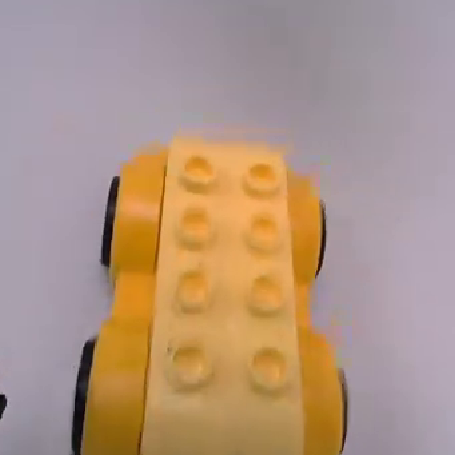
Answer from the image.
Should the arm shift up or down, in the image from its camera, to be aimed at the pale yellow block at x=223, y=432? Down
